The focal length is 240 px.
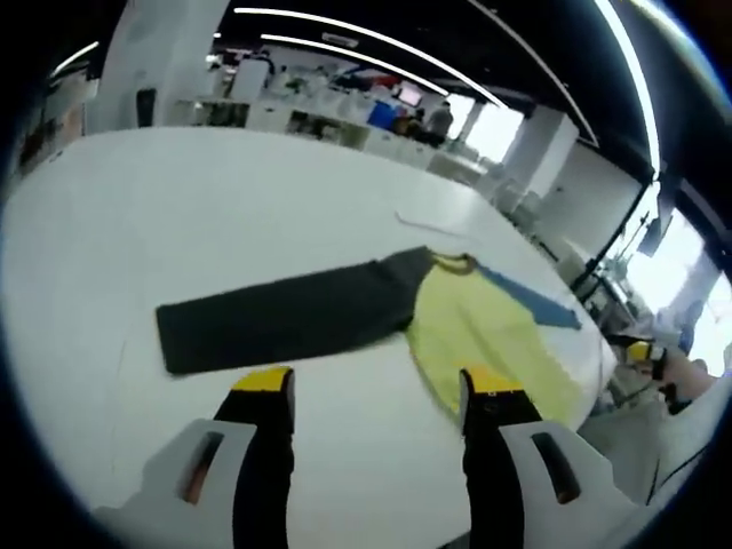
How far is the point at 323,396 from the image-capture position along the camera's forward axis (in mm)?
206

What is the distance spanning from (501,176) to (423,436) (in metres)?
2.751

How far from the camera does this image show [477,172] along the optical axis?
260.7 cm

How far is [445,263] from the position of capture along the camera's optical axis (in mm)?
480

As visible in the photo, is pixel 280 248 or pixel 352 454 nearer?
pixel 352 454

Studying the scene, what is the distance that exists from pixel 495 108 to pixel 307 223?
6.329 meters

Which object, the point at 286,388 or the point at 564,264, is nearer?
the point at 286,388

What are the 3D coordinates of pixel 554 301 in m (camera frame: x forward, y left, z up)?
(0.584, -0.536, -0.101)

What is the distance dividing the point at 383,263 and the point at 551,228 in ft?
16.486

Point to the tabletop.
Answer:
[118,389]

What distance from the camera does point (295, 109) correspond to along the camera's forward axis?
1.760m

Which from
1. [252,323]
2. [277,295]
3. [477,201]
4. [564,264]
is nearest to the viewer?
[252,323]

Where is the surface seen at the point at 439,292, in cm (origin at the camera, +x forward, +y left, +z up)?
(39.7, -10.6, -4.1)

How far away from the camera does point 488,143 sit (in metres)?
4.783

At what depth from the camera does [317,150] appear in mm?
807

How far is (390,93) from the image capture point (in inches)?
183.89

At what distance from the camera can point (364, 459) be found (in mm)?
169

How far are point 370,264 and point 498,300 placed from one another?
278 millimetres
